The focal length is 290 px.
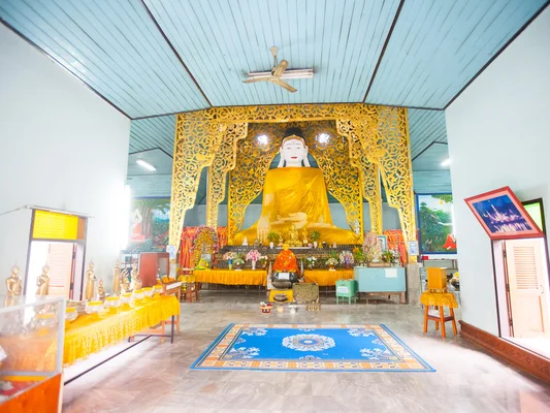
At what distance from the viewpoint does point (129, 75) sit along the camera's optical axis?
485cm

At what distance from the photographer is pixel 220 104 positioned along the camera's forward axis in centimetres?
648

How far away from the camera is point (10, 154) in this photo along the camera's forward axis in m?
3.73

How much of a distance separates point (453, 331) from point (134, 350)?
5076mm

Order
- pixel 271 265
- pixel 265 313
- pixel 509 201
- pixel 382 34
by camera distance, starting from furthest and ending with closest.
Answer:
pixel 271 265, pixel 265 313, pixel 382 34, pixel 509 201

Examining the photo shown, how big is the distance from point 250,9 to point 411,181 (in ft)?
16.2

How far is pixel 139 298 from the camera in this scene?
4163mm

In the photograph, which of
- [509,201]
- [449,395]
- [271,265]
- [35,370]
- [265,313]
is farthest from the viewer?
[271,265]

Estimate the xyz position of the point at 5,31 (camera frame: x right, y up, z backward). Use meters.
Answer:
(-3.29, 2.14, -3.67)

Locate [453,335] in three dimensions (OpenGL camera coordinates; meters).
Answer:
(2.99, -2.15, -4.87)

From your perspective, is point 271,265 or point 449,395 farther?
point 271,265

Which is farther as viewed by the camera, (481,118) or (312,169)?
(312,169)

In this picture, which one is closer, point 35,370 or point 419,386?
point 35,370

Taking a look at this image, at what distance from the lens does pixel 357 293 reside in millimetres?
7719

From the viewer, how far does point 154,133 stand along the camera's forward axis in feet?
28.8

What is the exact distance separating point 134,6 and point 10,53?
1.68 metres

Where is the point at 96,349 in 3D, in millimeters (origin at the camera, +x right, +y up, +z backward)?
(-1724, -1383, -2884)

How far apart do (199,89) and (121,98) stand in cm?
143

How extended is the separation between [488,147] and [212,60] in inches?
172

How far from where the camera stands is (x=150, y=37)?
4.11m

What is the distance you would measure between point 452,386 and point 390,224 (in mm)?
13058

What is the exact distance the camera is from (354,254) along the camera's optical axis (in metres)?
8.71

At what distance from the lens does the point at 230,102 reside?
637 centimetres
